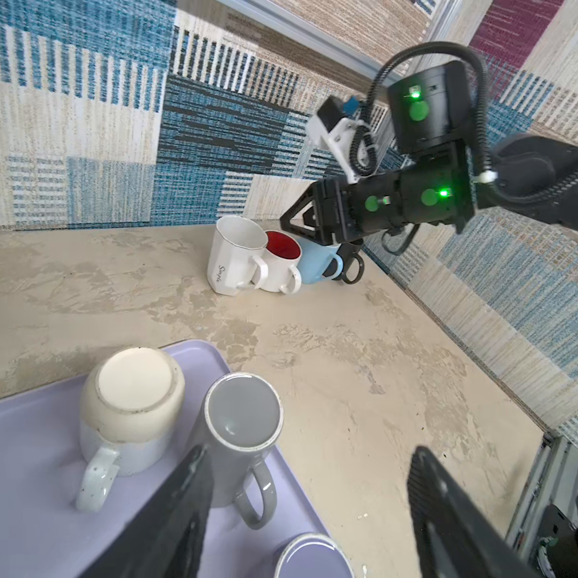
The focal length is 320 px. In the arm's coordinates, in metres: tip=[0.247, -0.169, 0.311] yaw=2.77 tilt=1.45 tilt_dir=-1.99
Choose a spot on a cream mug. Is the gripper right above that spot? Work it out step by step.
Cream mug: pixel (135, 396)
Going straight down, the gripper lands: below the image
Offset right in the image ≈ -0.089 m
Offset up in the image ≈ 0.137 m
Image right, in the arm's axes = (cos(yaw), sin(yaw)) = (cos(2.77), sin(2.77)) = (-0.932, 0.363)
Image up, in the arm's axes = (-sin(yaw), cos(yaw)) = (-0.363, -0.932)
Move = offset right × image right + offset up × image up = -0.089 × (-0.932, 0.363) + 0.137 × (-0.363, -0.932) = (0.033, -0.160) m
Target = tip + move = (0.247, -0.169) + (0.033, -0.160) = (0.280, -0.329) m
Length of the move = √(0.033² + (-0.160)²) = 0.163 m
Lined up (within 0.02 m)? 0.163 ≥ 0.02, so no
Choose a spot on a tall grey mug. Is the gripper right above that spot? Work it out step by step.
Tall grey mug: pixel (241, 410)
Going straight down, the gripper lands: below the image
Offset right in the image ≈ 0.004 m
Offset up in the image ≈ 0.137 m
Image right, in the arm's axes = (cos(yaw), sin(yaw)) = (cos(2.77), sin(2.77)) = (-0.932, 0.363)
Image up, in the arm's axes = (-sin(yaw), cos(yaw)) = (-0.363, -0.932)
Move = offset right × image right + offset up × image up = 0.004 × (-0.932, 0.363) + 0.137 × (-0.363, -0.932) = (-0.053, -0.126) m
Target = tip + move = (0.247, -0.169) + (-0.053, -0.126) = (0.194, -0.295) m
Length of the move = √((-0.053)² + (-0.126)²) = 0.137 m
Lined up (within 0.02 m)? 0.137 ≥ 0.02, so no
